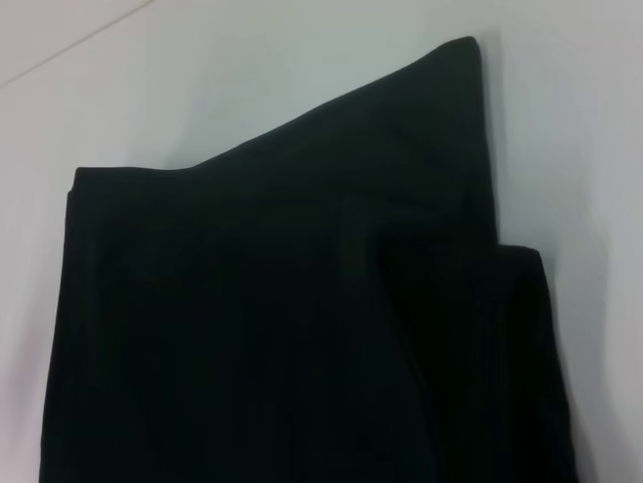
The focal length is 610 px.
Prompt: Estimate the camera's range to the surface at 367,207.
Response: approximately 266 mm

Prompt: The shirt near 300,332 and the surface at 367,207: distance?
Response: approximately 65 mm

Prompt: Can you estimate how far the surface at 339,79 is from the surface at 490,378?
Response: approximately 171 mm

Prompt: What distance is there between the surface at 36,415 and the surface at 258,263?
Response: approximately 230 mm

